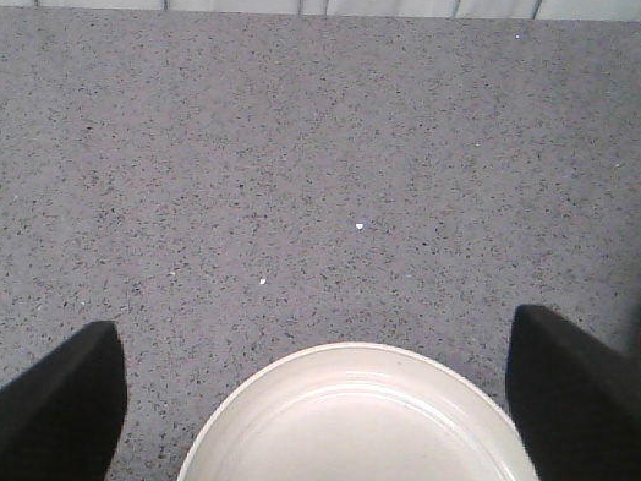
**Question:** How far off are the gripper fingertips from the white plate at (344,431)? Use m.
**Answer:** 0.245

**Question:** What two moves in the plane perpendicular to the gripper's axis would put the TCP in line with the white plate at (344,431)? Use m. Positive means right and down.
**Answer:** [0.021, 0.176]

